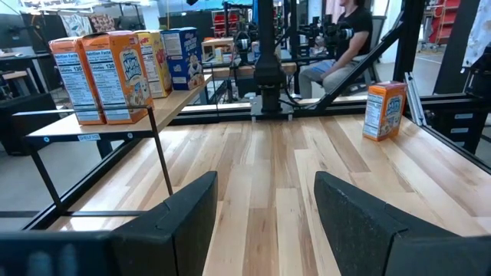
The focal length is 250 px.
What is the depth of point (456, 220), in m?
0.34
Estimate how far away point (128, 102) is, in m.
0.35
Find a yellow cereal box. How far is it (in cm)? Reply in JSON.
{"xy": [149, 37], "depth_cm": 44.1}
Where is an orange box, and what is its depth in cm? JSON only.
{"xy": [386, 100], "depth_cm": 51.6}
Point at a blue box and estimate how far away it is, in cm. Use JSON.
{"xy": [179, 38], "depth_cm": 49.5}
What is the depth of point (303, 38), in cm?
260.6
